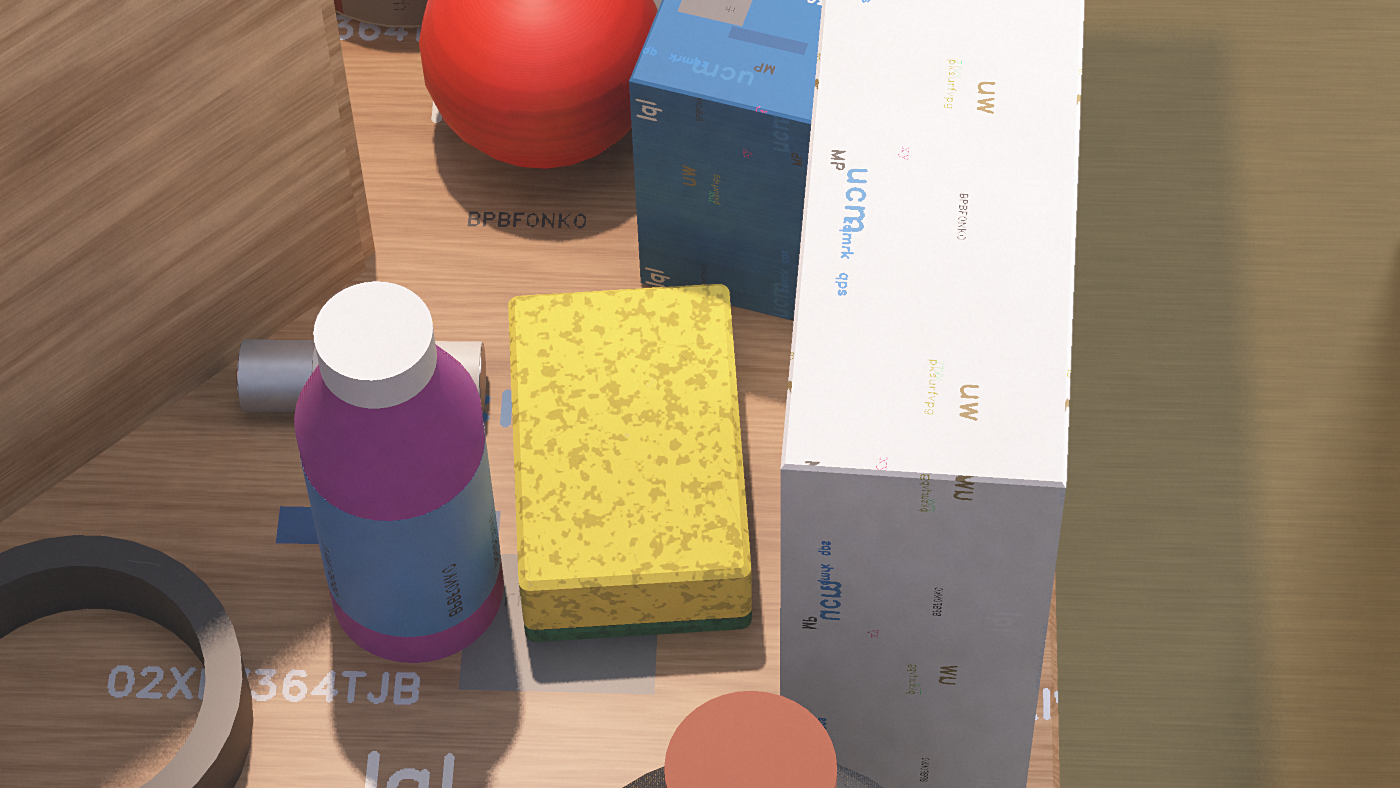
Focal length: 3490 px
Along the camera's viewing axis, how much farther is the surface at [1070, 489] than the bottle at [398, 479] (m)? A rough figure will do.
=> approx. 1.00 metres
Is the sponge at [628, 464] out past 2 metres from the camera? True or false?
=> false
Please compute the straight-line distance between the surface at [1070, 489] and the bottle at [398, 479]. Answer in m. A rough figure will do.
=> approx. 1.04 metres
In this photo, does the surface at [146, 250] lie less than 2 metres from the point the shot was taken from? True or false?
=> true
depth from camera for the surface at [75, 350]
Answer in m. A rough figure will do.
=> approx. 0.97 metres
What's the z-distance of the surface at [1206, 645] from the camera (m)? A rough figure will do.
=> approx. 1.84 metres
